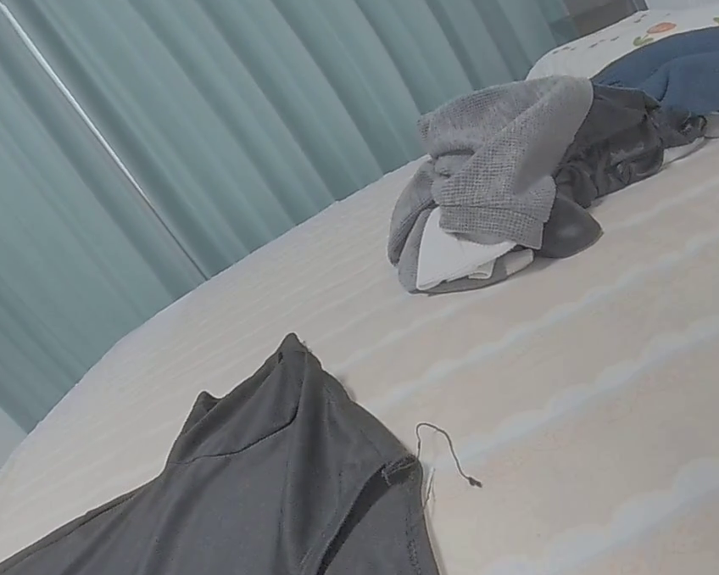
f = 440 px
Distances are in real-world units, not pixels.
The distance of point (522,195) from point (244,266) is about 0.98 m.
Point (281,78) lies at roughly 1.48 m from the camera.
Between point (522,195) and point (615,412), the more distant from the lens is point (522,195).
The direct distance between point (615,412) and point (365,81) works out to 1.50 m.
Of the pair point (244,266) and point (365,81), the one farther out is point (365,81).
The z-distance from the camera to point (317,40) is 1.43 m.
Point (281,78) and point (190,29) sit about 0.35 m from each other.
